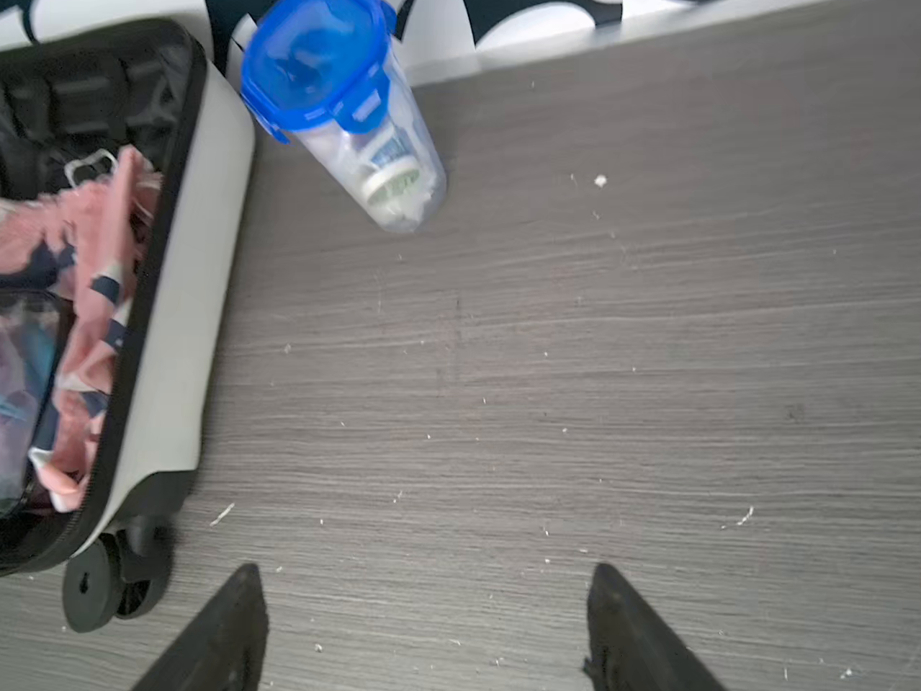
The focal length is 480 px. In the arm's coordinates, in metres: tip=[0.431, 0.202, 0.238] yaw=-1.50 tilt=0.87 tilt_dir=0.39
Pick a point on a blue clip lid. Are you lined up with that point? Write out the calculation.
Blue clip lid: at (338, 92)
Going straight down, the gripper lands at: (555, 522)
Gap right in the image ≈ -0.069 m
Gap up in the image ≈ 0.187 m
Image right, in the arm's axes = (cos(yaw), sin(yaw)) = (cos(-1.50), sin(-1.50)) = (0.071, -0.997)
Image up, in the arm's axes = (-sin(yaw), cos(yaw)) = (0.997, 0.071)
Move = gap right · image right + gap up · image up = -0.069 · (0.071, -0.997) + 0.187 · (0.997, 0.071) = (0.182, 0.082) m
Target = tip + move = (0.431, 0.202) + (0.182, 0.082) = (0.613, 0.284) m
Length of the move = √(0.182² + 0.082²) = 0.200 m
Lined up (within 0.02 m)? 0.200 ≥ 0.02, so no
